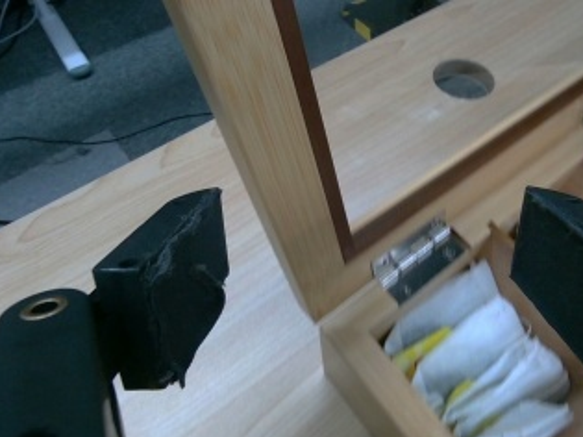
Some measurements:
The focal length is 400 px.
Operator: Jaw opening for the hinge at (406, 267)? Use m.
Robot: 0.017 m.
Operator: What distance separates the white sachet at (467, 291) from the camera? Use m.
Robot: 0.170 m.
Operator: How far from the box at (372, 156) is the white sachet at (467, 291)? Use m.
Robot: 0.136 m.
